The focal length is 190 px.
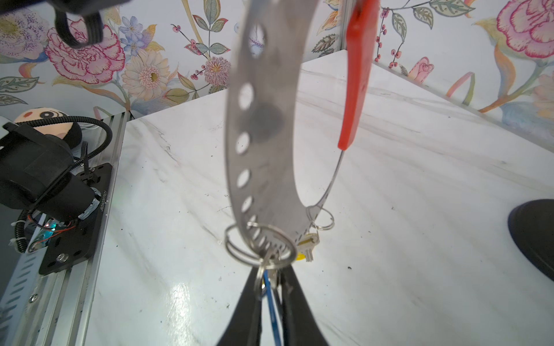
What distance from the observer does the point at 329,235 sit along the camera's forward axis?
0.268m

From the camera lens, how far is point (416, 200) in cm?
28.4

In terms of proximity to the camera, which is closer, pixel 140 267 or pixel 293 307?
pixel 293 307

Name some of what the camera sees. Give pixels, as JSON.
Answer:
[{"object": "blue-tagged key", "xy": [271, 302]}, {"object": "red sleeve", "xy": [357, 75]}, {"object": "yellow-tagged key", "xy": [306, 244]}, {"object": "grey perforated metal band", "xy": [263, 120]}]

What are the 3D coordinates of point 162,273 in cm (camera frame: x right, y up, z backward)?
(-14.7, -14.0, -26.4)

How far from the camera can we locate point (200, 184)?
1.167ft

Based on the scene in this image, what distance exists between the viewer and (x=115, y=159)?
0.431 metres

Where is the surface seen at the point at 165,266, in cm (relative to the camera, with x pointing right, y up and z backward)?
(-14.5, -13.5, -26.9)

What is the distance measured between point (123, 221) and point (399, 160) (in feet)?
1.570

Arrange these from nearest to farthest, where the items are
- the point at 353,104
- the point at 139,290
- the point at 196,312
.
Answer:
the point at 353,104, the point at 196,312, the point at 139,290

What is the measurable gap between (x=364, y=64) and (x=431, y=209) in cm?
29.3

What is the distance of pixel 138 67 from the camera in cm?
51.7

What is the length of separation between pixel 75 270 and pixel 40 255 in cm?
7.6

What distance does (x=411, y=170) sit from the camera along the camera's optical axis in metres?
0.319

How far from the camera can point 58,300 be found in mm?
262

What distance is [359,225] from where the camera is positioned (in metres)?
0.272

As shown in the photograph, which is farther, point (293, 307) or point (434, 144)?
point (434, 144)

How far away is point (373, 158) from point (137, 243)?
0.410 meters
